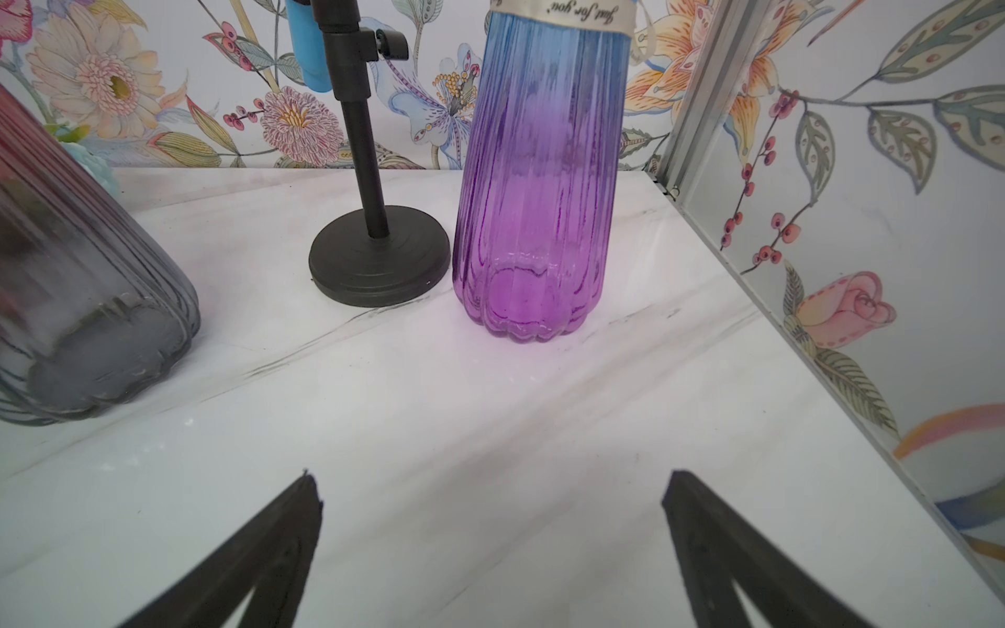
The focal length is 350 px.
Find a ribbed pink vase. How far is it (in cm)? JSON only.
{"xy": [532, 234], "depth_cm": 18.5}
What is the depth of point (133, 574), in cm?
14.5
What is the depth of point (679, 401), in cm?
21.3
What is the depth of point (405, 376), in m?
0.218
